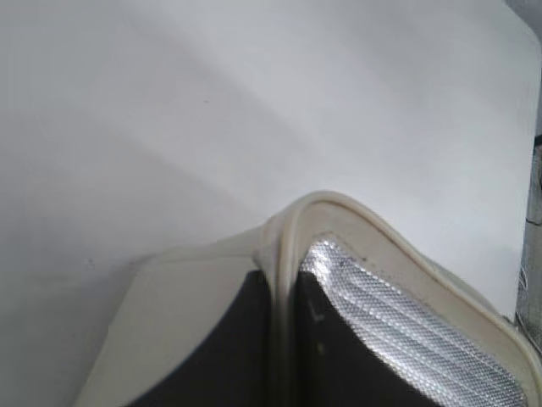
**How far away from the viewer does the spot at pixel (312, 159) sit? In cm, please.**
About 31.7 cm.

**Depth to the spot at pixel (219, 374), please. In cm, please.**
About 7.0 cm.

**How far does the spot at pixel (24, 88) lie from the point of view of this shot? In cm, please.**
About 23.3 cm.

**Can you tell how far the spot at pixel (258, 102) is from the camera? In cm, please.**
About 30.8 cm.

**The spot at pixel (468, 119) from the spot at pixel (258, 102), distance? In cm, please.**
About 24.4 cm.

